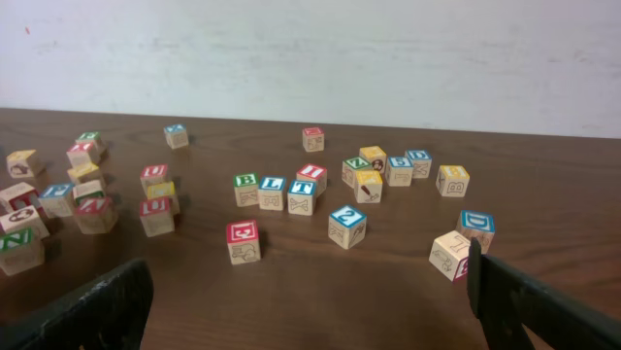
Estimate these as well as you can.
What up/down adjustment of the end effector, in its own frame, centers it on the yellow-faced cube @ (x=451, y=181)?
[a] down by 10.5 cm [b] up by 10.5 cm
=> [a]
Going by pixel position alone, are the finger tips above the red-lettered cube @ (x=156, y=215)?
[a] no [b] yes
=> [a]
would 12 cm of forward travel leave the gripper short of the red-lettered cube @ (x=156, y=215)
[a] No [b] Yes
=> [b]
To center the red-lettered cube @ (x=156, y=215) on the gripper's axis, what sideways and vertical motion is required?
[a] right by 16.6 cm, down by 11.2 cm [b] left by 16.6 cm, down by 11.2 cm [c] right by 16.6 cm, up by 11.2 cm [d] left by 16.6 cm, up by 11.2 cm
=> [b]
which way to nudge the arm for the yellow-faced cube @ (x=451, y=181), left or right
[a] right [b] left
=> [a]
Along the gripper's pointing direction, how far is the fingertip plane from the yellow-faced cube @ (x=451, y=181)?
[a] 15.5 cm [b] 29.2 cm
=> [b]
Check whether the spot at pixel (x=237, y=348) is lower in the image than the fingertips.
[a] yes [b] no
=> [a]
